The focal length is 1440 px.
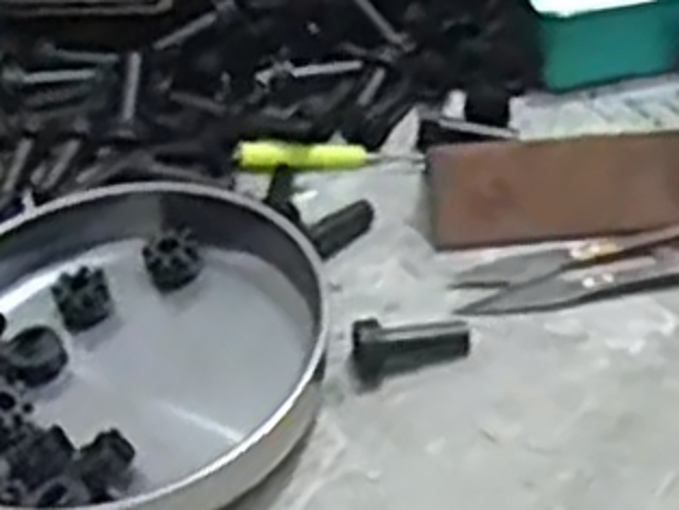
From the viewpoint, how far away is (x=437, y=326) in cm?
48.1

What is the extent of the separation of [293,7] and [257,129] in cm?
7.1

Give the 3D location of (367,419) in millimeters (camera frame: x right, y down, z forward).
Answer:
(9, 53, 461)

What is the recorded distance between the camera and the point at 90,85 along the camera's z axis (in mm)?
589

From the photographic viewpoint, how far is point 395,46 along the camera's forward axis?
0.593 m

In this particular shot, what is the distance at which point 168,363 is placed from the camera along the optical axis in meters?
0.513

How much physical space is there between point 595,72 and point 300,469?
22.2 cm

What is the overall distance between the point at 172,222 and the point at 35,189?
0.069 meters

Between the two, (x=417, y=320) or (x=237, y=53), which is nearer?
(x=417, y=320)

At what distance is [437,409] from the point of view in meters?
0.461

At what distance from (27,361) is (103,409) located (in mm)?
32

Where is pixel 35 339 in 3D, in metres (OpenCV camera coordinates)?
(-0.101, 0.028, 0.489)

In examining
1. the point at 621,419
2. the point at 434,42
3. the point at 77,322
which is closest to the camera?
the point at 621,419

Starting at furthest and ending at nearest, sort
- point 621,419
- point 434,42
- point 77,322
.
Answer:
point 434,42, point 77,322, point 621,419

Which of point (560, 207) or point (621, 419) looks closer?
point (621, 419)

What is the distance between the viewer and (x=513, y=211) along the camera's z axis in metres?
0.511

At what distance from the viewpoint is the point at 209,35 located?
1.959ft

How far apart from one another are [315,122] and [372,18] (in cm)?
6.8

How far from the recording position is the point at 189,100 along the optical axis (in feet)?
1.913

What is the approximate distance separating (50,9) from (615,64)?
235 millimetres

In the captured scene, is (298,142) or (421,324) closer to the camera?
(421,324)

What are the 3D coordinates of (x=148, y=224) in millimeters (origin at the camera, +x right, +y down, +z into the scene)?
(-67, -11, 518)

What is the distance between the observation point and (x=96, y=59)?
603mm
